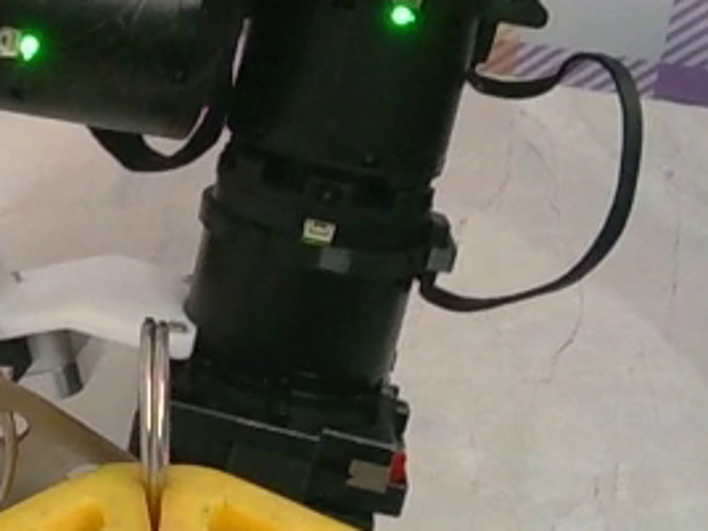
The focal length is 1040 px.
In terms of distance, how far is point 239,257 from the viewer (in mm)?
254

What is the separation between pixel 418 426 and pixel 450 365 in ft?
0.126

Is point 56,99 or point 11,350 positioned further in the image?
point 11,350

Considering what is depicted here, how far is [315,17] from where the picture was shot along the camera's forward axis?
0.749 feet

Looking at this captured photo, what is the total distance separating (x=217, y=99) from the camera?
0.787 ft

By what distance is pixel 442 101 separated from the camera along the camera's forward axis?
0.805 feet

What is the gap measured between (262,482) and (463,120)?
15.47 inches

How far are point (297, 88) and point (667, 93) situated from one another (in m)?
0.538

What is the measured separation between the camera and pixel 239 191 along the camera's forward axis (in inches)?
9.85

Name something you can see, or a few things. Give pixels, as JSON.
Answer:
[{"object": "keyring", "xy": [151, 400]}]

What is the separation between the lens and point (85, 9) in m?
0.214

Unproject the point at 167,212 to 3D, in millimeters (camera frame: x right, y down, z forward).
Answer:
(-94, -26, 521)

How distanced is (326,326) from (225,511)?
0.565 feet

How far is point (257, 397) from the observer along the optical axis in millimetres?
256

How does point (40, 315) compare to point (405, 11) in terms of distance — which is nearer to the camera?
point (405, 11)

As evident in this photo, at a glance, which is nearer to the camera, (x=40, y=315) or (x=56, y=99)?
(x=56, y=99)

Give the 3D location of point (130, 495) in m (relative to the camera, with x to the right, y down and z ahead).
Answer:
(-0.018, 0.019, 0.085)

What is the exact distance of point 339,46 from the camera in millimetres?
229
